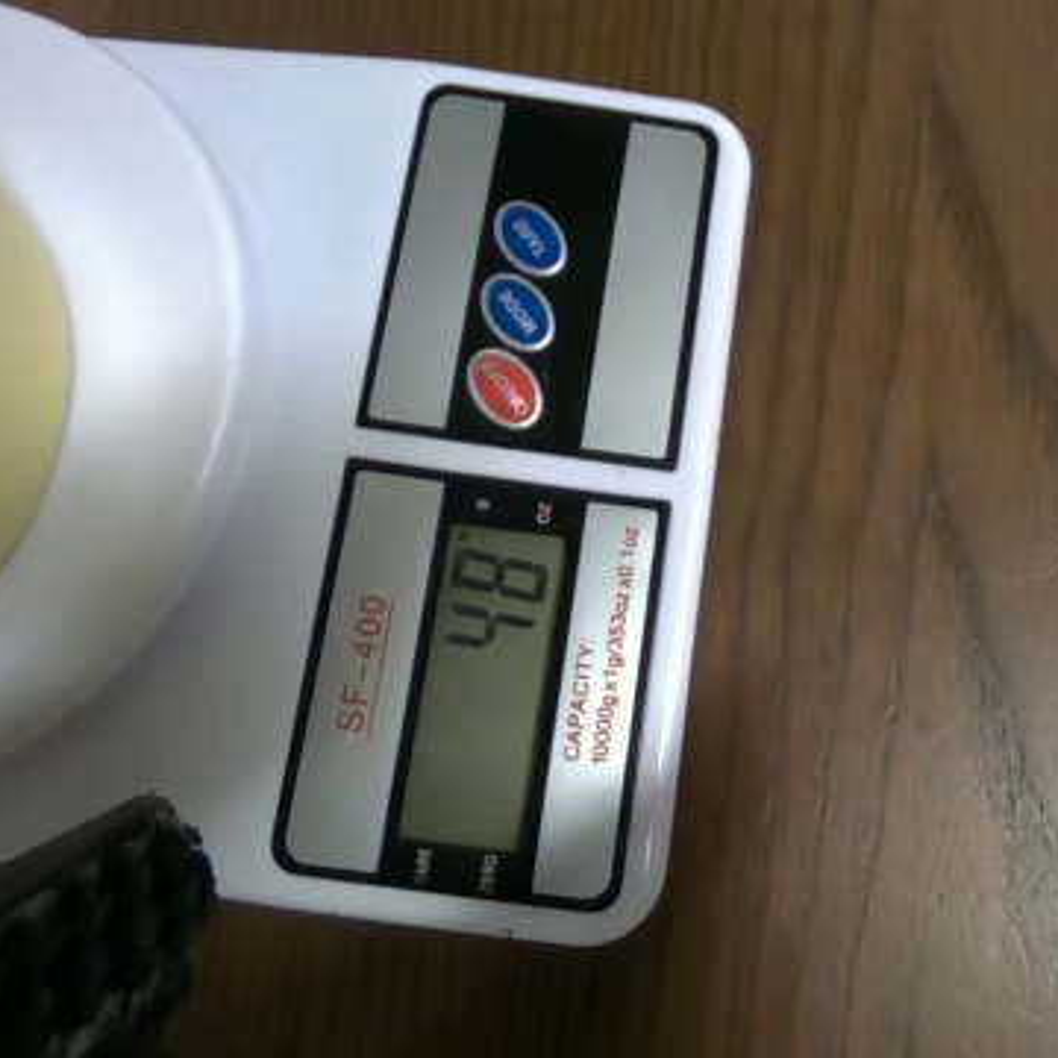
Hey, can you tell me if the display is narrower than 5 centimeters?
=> Yes
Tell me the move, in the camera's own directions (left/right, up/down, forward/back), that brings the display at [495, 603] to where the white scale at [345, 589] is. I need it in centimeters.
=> 2.5 centimeters left, 0.2 centimeters up, 0.1 centimeters back
